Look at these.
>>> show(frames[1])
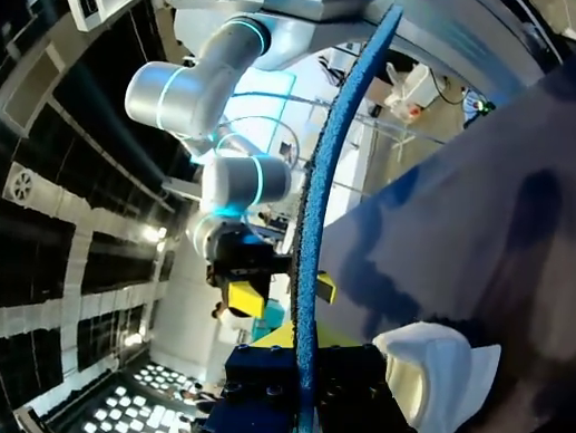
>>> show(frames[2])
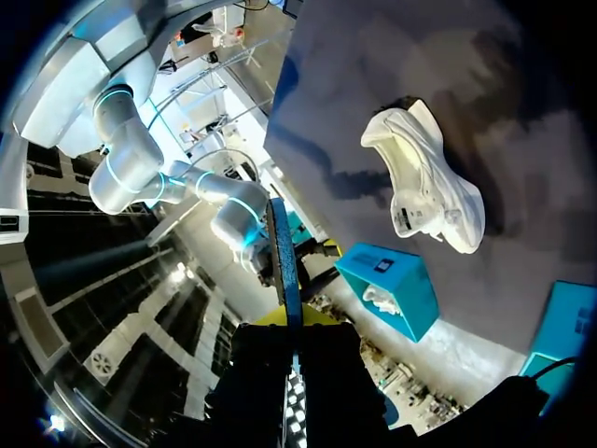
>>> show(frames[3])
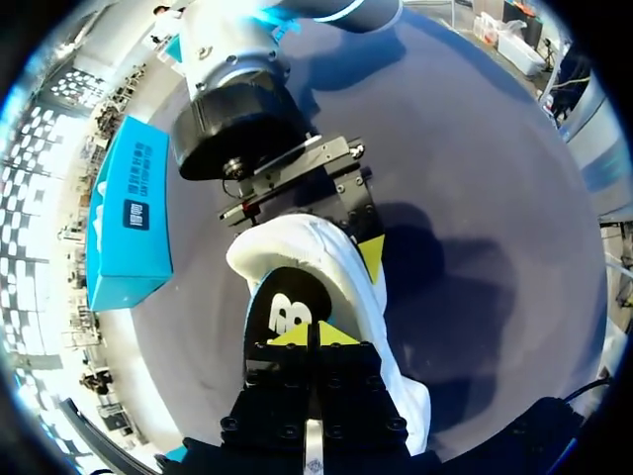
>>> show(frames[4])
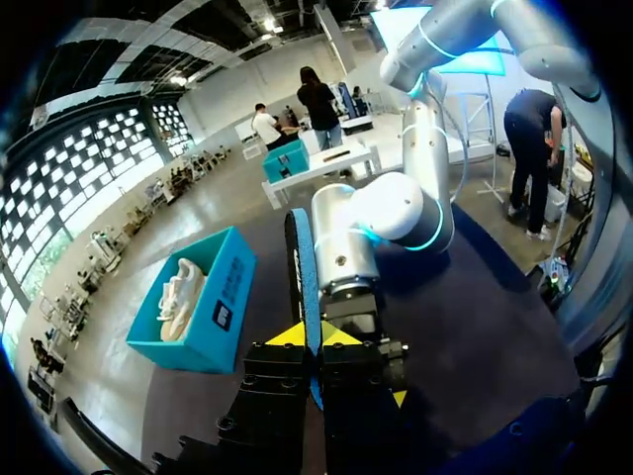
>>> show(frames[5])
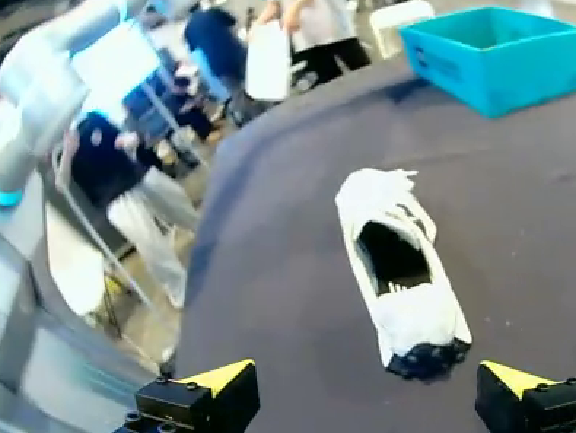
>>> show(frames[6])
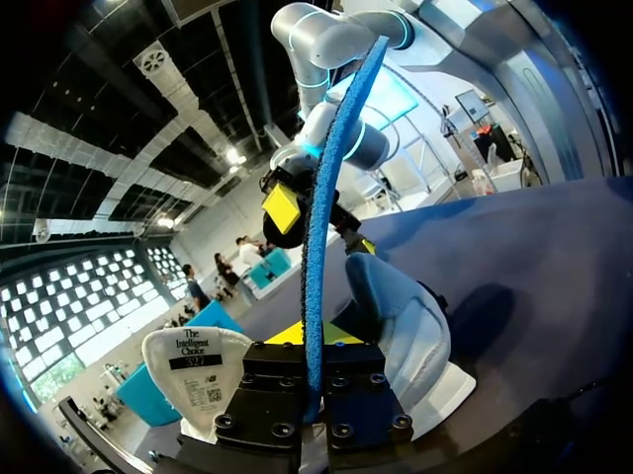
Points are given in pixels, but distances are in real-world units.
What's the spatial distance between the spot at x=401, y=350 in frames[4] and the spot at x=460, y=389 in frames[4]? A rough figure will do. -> Best guess: 14 cm.
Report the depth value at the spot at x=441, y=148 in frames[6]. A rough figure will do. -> About 259 cm.
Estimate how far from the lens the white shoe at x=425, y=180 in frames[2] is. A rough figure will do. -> The depth is 21 cm.
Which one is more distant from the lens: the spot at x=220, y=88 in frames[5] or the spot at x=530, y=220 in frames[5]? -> The more distant is the spot at x=220, y=88 in frames[5].
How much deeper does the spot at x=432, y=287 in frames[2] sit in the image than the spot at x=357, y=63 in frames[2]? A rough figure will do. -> The spot at x=432, y=287 in frames[2] is 25 cm farther back.
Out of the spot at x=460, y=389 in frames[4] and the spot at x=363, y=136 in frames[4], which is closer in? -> The spot at x=460, y=389 in frames[4] sits closer.
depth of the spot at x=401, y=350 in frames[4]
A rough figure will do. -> It's about 23 cm away.
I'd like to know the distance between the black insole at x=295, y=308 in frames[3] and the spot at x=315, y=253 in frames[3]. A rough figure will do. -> About 3 cm, straight-line.
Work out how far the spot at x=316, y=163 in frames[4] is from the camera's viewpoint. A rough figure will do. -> The depth is 136 cm.
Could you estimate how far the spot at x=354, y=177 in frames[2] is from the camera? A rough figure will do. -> Maybe 53 cm.
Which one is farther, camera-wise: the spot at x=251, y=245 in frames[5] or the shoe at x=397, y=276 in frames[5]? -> The spot at x=251, y=245 in frames[5], I'd say.
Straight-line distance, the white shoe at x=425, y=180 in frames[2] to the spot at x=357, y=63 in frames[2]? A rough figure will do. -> roughly 24 cm
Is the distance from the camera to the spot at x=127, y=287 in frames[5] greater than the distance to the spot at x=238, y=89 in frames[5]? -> no
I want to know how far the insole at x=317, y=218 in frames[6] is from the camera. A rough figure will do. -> It's about 7 cm away.
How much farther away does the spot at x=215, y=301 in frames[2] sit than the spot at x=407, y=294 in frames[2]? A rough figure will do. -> Just about 681 cm.
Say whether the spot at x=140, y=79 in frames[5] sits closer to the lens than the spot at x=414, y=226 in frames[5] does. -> no
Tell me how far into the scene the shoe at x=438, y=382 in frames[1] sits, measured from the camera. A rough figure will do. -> The shoe at x=438, y=382 in frames[1] sits about 12 cm away.
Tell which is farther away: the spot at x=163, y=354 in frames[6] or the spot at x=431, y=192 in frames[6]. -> The spot at x=431, y=192 in frames[6], it's more distant.
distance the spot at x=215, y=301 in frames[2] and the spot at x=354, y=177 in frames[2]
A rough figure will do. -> The distance is about 824 cm.
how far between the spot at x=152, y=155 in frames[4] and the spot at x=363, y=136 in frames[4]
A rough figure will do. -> I'd say 790 cm.
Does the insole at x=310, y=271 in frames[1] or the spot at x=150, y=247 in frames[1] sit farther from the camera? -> Farther: the spot at x=150, y=247 in frames[1]
